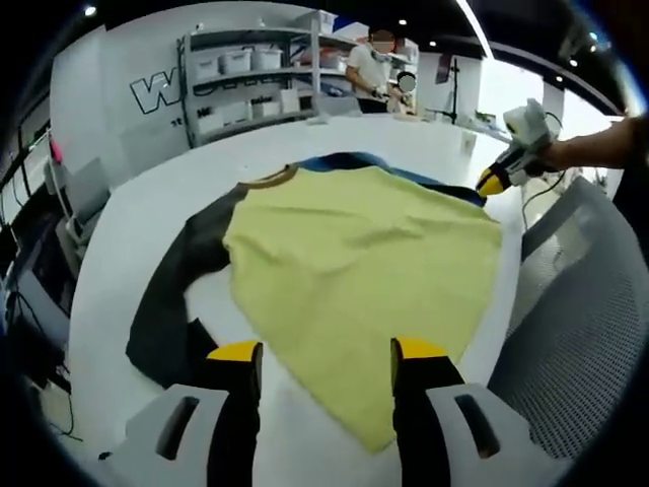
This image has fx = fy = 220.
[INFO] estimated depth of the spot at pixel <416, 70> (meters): 3.366
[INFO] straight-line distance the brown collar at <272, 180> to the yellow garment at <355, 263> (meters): 0.254
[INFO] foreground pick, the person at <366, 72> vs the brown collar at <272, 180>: brown collar
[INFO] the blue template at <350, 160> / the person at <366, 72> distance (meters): 1.582
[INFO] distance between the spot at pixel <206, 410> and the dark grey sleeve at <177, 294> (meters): 0.190
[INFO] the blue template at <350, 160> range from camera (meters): 0.426
